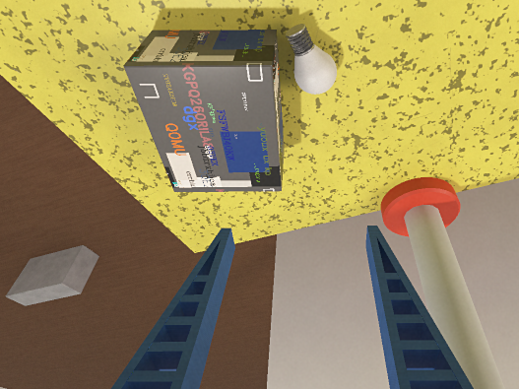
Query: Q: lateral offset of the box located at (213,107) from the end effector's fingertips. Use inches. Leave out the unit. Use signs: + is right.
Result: -2.7
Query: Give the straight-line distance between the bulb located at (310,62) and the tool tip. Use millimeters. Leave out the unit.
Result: 181
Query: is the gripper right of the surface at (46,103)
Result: Yes
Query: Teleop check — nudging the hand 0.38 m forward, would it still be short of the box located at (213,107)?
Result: No
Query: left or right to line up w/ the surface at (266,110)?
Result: left
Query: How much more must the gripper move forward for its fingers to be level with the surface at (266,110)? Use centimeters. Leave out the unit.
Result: 15.3
